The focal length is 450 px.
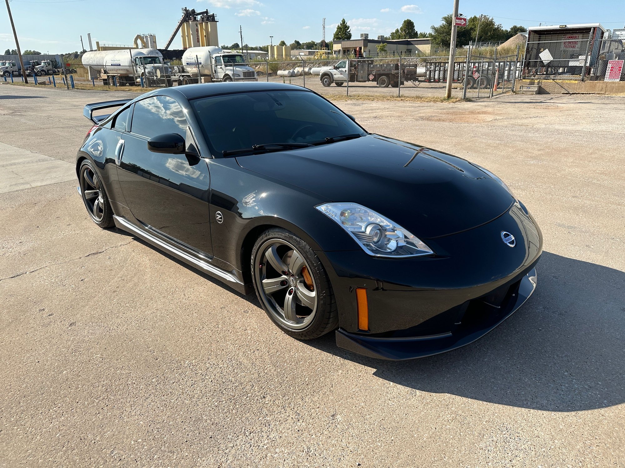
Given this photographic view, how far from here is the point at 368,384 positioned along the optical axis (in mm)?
2395

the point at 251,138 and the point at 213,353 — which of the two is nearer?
the point at 213,353

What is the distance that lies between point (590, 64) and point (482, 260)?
2383 centimetres

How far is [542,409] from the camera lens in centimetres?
216

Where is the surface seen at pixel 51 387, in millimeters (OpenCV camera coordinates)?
(-1415, 835, 2453)

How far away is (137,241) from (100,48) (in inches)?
2961

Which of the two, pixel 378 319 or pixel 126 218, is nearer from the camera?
pixel 378 319

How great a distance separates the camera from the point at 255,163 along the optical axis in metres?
2.96

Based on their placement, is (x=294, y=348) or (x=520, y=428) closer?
(x=520, y=428)

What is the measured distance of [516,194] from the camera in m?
5.42

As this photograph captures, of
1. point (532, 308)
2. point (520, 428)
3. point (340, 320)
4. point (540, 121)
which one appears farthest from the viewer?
point (540, 121)

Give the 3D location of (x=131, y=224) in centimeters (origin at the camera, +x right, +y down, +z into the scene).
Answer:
(-162, -9, 404)

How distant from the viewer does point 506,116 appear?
13.2 meters

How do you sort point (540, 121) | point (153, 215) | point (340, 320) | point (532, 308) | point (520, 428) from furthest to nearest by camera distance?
point (540, 121)
point (153, 215)
point (532, 308)
point (340, 320)
point (520, 428)

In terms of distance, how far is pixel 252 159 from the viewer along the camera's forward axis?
3016mm

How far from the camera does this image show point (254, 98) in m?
3.67

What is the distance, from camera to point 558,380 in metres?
2.34

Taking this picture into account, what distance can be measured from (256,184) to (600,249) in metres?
3.09

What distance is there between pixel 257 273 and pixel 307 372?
69 cm

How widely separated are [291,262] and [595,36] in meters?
24.7

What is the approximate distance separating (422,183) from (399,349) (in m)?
1.05

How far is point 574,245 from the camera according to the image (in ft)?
13.2

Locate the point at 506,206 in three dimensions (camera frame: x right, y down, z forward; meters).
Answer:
(1.24, -0.18, 2.88)
